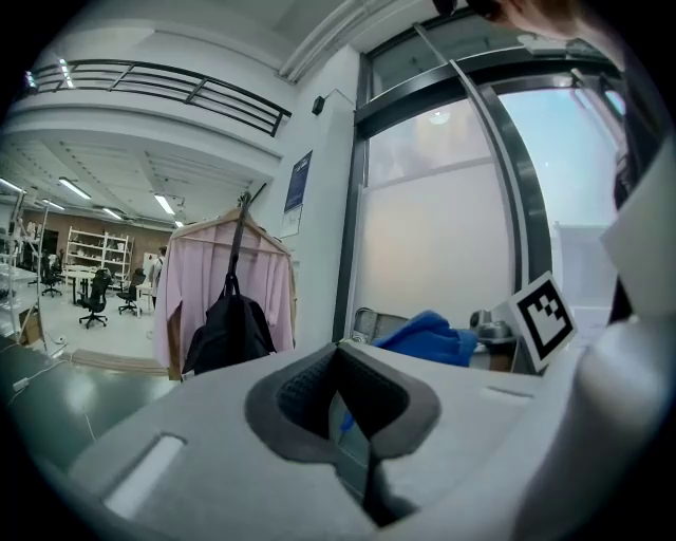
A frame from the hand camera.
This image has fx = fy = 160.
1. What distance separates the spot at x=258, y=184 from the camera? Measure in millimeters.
2140 mm.
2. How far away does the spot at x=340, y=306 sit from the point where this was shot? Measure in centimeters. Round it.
105 cm.
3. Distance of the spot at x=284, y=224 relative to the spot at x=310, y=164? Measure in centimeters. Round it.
49 cm.
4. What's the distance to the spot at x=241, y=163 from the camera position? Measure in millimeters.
1416 mm.
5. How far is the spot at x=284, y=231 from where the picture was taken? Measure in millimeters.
1157 mm.
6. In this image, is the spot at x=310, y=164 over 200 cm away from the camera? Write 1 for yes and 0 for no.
0
